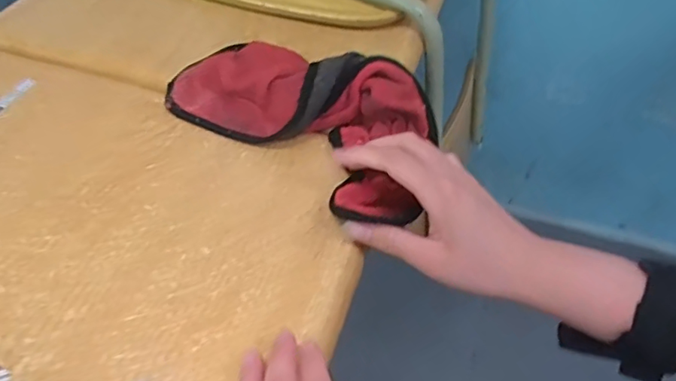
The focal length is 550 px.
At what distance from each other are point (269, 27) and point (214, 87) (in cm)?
11.5

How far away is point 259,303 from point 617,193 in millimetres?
1033

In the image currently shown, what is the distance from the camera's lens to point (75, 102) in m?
0.449

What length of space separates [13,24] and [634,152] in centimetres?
106.1

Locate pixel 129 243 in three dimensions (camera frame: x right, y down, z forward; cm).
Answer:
(-13.7, 3.5, 36.2)

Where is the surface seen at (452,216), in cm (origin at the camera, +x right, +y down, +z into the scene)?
(6.9, 1.6, 33.2)

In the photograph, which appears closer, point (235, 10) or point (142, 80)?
point (142, 80)

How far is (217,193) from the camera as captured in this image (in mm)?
394

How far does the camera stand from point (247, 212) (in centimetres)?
38.3

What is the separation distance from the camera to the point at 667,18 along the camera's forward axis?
892mm

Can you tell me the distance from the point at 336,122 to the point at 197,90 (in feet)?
0.398

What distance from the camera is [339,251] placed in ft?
1.189

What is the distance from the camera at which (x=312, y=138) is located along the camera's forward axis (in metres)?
0.439

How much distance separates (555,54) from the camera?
100.8 centimetres

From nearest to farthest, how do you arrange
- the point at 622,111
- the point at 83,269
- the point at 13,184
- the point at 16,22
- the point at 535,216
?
the point at 83,269 < the point at 13,184 < the point at 16,22 < the point at 622,111 < the point at 535,216

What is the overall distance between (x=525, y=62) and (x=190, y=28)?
2.310 feet

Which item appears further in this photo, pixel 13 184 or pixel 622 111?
pixel 622 111

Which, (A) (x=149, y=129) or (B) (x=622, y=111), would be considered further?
(B) (x=622, y=111)

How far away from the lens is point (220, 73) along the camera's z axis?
471 millimetres

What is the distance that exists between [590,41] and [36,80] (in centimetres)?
88.6

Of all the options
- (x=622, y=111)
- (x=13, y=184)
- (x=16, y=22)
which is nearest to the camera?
(x=13, y=184)

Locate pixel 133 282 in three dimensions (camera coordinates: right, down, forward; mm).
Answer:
(-127, 57, 342)

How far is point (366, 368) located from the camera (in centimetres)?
102.4
